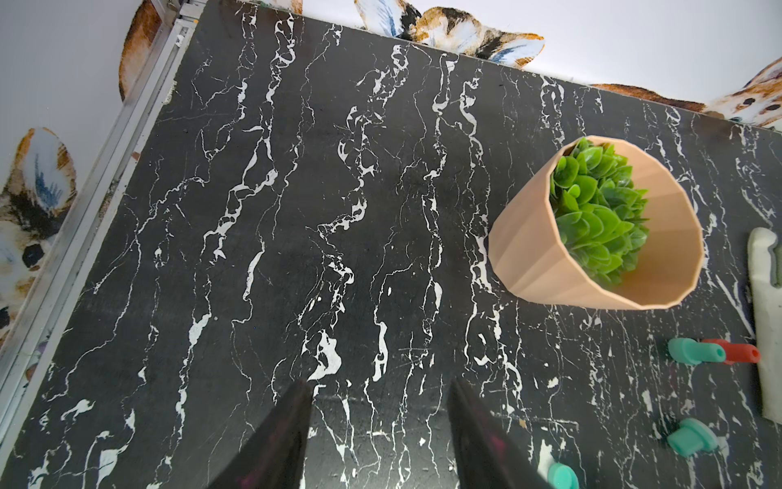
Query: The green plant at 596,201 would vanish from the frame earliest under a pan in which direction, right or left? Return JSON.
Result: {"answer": "left"}
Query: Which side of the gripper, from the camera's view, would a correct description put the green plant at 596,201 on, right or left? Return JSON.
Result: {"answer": "right"}
